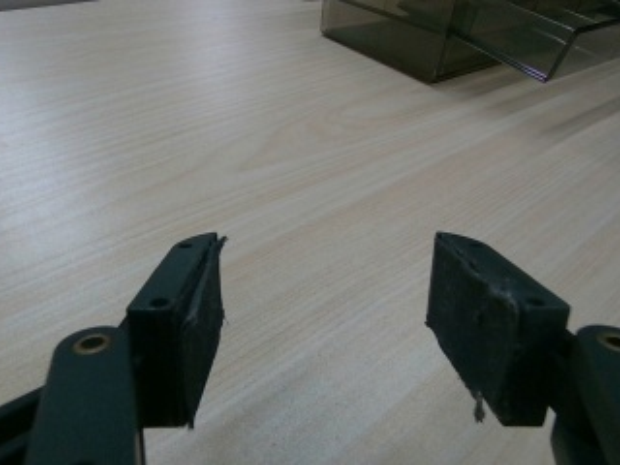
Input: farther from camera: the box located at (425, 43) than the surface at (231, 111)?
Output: yes
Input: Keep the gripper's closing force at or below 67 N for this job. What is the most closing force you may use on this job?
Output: I may use at most 67 N of closing force.
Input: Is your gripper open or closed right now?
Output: My gripper is open.
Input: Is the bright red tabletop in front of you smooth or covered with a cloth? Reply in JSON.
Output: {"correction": "The tabletop is not bright red; it is a pale wood-grain colour.", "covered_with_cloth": false}
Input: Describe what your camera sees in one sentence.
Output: Two black gripper fingers reach over a pale wood-grain surface, with a see-through smoky plastic container near the top right.
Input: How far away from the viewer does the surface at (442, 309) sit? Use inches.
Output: 4.2 inches
